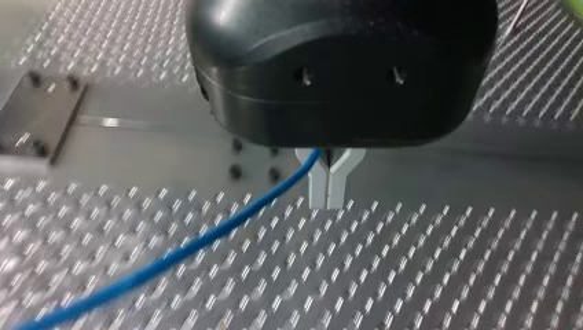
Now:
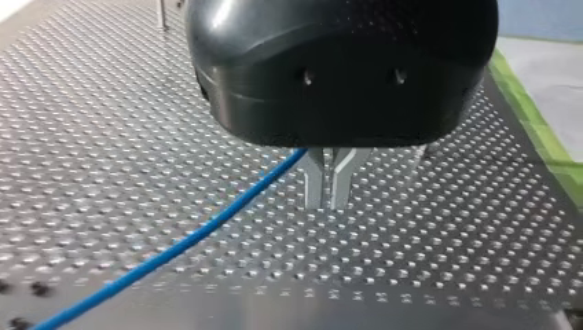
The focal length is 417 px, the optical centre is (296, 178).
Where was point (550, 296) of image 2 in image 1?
out of view
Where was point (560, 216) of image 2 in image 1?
out of view
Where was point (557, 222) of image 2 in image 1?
out of view
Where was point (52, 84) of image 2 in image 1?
out of view
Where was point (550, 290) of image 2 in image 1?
out of view
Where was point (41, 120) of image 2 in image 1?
out of view
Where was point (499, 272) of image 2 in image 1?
out of view
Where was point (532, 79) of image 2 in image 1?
out of view
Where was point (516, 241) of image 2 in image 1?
out of view
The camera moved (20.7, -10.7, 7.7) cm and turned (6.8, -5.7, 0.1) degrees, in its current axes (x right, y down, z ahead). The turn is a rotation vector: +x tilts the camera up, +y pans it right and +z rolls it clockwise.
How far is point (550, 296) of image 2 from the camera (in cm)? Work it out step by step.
Same point in image 1: out of view, so can't triangulate
Estimated depth ≈ 36.0 cm
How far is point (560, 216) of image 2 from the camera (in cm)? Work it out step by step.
Same point in image 1: out of view, so can't triangulate
Estimated depth ≈ 43.9 cm
